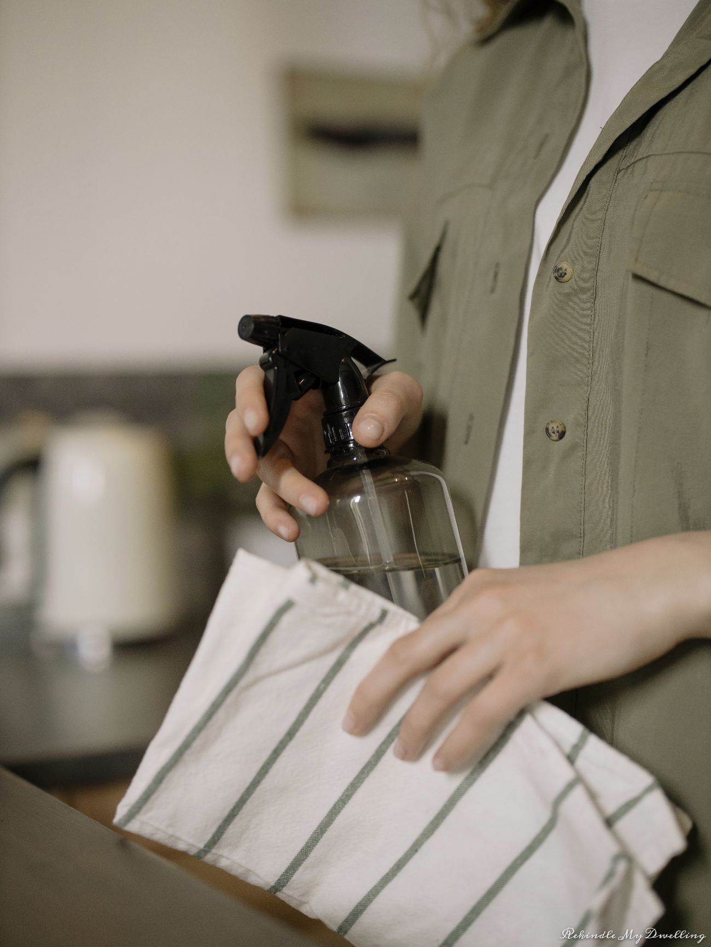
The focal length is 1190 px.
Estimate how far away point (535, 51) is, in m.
0.74
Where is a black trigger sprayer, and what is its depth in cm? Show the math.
Position in the image: (355, 477)
Edges: (276, 315), (430, 611)
Span in pixels = √((430 - 276)² + (611 - 315)²) = 334 px
Real span ≈ 17.0 cm
Distance = focal length · real span / span in pixels = 1190 · 17.0 / 334 = 60.6 cm
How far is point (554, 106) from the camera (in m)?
0.70
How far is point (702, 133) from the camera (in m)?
0.60
